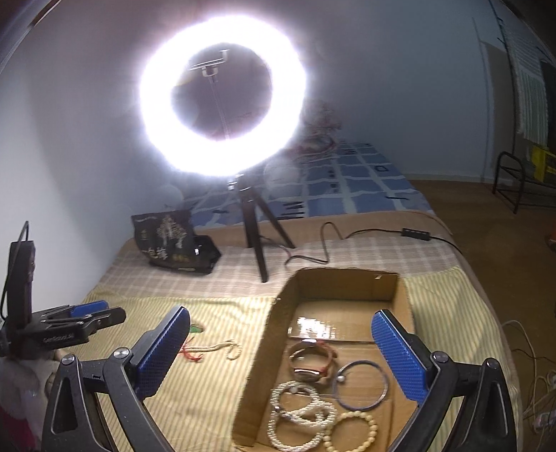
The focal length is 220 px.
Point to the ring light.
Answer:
(224, 98)

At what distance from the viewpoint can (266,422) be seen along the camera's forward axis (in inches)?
7.06

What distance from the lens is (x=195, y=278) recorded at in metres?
0.448

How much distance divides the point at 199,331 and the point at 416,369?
345 mm

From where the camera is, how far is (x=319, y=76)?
3.997 ft

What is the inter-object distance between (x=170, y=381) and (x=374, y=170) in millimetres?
976

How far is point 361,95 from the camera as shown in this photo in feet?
4.077

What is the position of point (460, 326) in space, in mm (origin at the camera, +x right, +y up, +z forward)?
(272, -141, 216)

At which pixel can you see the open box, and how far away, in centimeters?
[334, 281], 31.3 centimeters

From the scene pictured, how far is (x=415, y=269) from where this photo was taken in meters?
0.344

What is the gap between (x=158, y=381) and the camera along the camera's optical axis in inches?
2.49

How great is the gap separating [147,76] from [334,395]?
1.726 feet

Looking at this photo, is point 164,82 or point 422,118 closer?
point 164,82

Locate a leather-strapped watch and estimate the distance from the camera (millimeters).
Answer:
(311, 359), 247 millimeters

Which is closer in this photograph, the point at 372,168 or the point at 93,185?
the point at 93,185

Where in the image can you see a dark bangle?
(361, 385)

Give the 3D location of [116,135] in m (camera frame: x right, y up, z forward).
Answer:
(-0.585, 0.344, 0.590)

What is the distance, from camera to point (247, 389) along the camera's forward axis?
18.0 cm

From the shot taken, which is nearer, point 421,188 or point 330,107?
point 330,107

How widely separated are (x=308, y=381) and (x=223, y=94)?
42.1 cm

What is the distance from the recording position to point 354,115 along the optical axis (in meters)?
1.332
